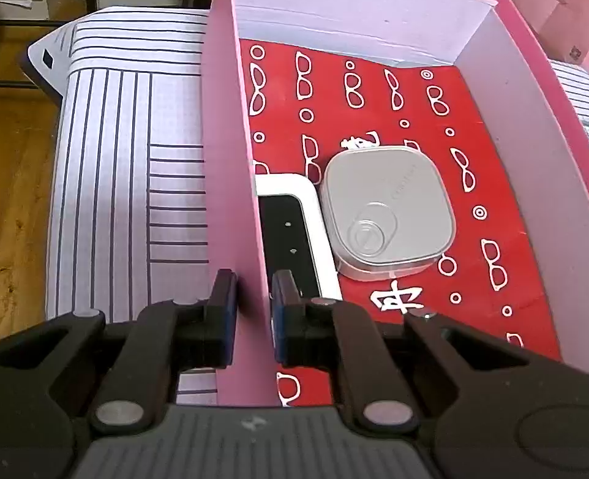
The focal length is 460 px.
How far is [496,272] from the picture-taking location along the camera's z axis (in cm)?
27.0

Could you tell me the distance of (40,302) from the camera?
824 mm

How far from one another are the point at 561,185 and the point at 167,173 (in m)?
0.25

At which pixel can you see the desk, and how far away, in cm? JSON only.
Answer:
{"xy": [123, 139], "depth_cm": 26.7}

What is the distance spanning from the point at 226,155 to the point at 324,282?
89mm

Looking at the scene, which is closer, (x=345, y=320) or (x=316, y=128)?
(x=345, y=320)

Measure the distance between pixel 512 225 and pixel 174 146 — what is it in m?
0.23

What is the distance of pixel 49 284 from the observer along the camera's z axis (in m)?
0.23

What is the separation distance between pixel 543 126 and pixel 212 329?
259 mm

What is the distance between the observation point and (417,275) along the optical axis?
0.26 metres

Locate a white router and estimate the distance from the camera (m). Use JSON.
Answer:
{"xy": [294, 225], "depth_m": 0.250}

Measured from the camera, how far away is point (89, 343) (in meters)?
0.08

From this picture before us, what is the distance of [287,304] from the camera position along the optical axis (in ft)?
0.35

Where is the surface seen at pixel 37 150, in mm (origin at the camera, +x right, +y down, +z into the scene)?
(-607, -196, 945)

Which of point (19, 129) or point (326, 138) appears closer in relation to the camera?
point (326, 138)

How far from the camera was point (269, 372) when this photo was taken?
12.7 centimetres

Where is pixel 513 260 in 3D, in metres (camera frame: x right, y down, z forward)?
(0.143, 0.017, 0.275)

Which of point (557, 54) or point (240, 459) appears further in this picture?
point (557, 54)

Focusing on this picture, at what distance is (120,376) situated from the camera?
2.67 inches
